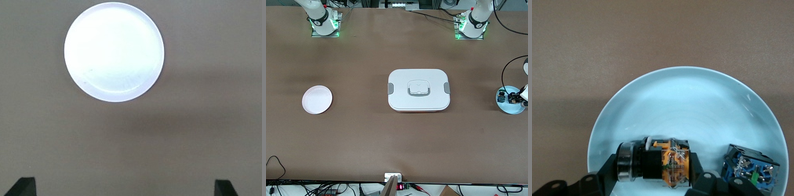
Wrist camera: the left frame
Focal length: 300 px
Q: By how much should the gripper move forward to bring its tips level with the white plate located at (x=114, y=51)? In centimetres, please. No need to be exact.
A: 41cm.
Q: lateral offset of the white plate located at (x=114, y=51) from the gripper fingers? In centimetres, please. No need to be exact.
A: Left: 5cm.
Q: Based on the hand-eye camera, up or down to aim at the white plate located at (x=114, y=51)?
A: Up.
